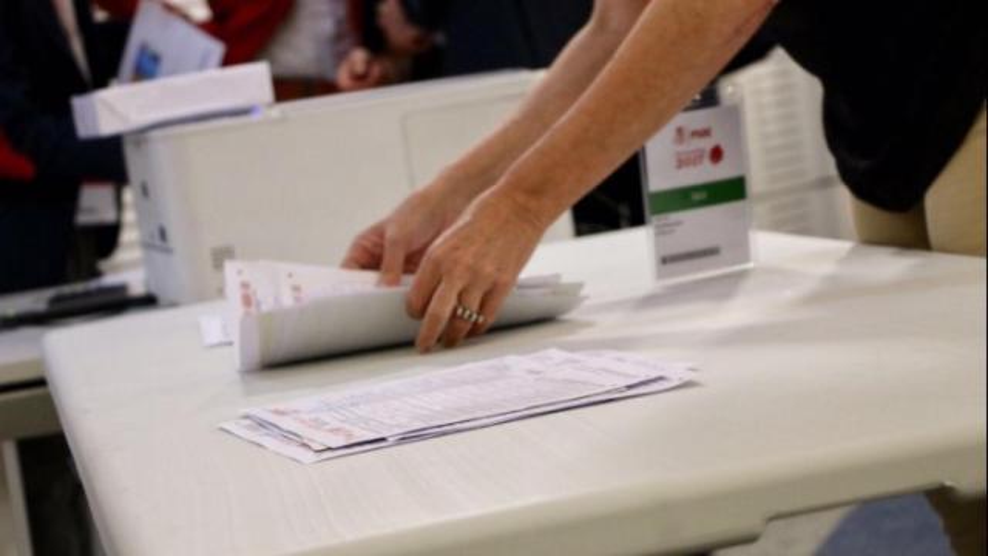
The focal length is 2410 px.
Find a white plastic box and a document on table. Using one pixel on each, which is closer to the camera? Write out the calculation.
White plastic box: at (301, 176), depth ~ 226.9 cm
Document on table: at (451, 400), depth ~ 135.9 cm
Comparison: 135.9 < 226.9
Closer to the camera: document on table
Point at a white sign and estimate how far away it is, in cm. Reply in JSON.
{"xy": [698, 193], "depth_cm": 176.8}
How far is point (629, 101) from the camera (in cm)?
150.6
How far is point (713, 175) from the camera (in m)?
1.771
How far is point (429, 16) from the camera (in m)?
2.836
